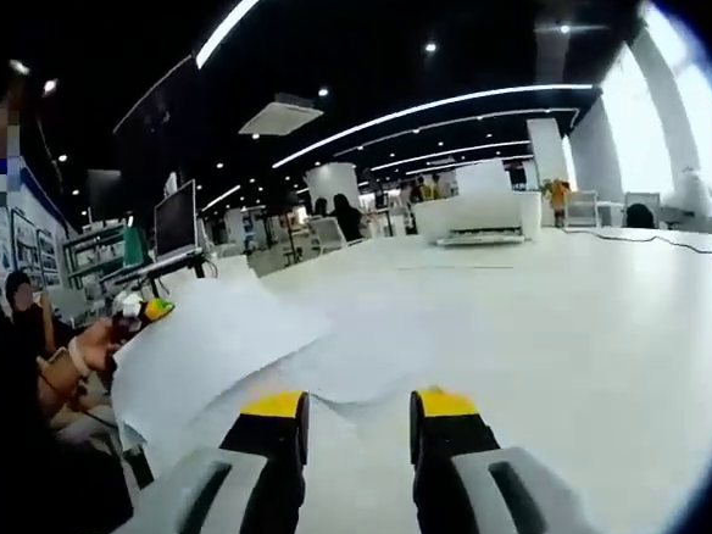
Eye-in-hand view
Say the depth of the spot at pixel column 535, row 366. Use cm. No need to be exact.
17 centimetres.

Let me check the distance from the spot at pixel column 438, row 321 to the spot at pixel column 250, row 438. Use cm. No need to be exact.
27 centimetres.

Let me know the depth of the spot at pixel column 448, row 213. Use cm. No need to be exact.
78 centimetres.

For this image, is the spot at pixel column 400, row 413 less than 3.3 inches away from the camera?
No.

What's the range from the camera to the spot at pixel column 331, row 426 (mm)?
158 millimetres.

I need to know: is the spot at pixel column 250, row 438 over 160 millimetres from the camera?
No.

